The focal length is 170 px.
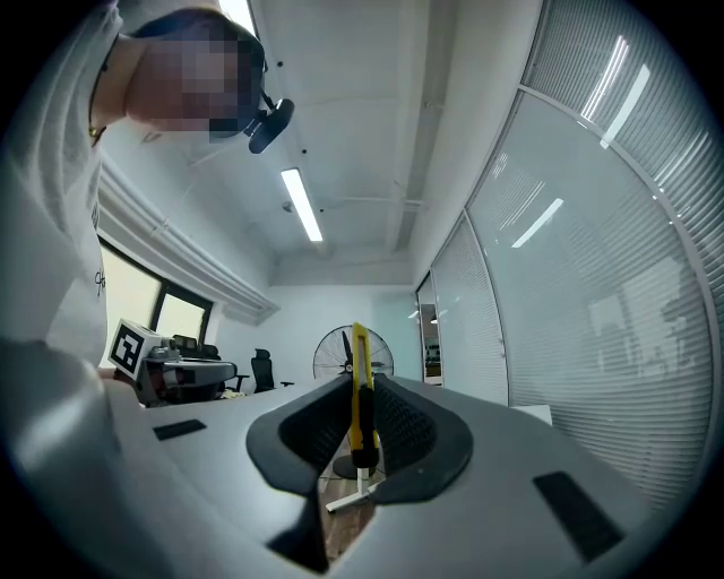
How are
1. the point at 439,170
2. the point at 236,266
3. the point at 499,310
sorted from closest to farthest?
the point at 499,310 < the point at 439,170 < the point at 236,266

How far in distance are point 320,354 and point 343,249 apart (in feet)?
9.09

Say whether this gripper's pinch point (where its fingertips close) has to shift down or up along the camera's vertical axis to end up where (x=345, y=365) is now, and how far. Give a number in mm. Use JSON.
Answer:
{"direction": "down", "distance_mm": 632}

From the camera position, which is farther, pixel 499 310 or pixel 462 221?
pixel 462 221

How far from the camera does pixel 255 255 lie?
10.031 ft

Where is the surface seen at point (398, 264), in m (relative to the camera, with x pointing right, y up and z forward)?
(0.761, 0.583, 3.689)

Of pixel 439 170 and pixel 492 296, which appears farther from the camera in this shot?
pixel 439 170

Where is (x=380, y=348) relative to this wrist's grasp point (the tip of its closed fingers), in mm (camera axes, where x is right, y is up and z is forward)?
(159, -484, 1414)

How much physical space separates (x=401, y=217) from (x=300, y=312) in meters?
2.64

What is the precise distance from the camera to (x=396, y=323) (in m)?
3.10

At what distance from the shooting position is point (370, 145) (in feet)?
6.00

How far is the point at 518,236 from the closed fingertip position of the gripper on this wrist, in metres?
1.26

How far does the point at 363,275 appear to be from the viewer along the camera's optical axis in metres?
3.57

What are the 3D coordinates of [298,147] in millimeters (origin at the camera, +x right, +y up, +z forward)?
(-844, 1830, 1727)

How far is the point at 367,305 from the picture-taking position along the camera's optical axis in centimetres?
326.9

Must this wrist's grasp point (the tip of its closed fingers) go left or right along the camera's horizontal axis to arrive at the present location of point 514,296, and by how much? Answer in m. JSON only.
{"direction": "right", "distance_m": 0.969}

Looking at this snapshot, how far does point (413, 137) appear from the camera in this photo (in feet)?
5.31

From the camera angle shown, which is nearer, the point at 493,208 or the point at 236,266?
the point at 493,208

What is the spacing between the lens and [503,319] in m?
0.97

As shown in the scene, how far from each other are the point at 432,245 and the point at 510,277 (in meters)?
1.51

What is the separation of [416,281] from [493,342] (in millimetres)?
2194

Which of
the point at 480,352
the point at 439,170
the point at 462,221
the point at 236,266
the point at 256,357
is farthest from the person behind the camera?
the point at 236,266

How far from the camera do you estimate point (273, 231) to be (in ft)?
10.13

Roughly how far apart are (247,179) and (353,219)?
6.350 ft

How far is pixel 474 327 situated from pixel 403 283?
2.20 metres

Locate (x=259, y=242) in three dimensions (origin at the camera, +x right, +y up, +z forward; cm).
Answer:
(-217.2, 99.9, 316.3)

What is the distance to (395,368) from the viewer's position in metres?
2.79
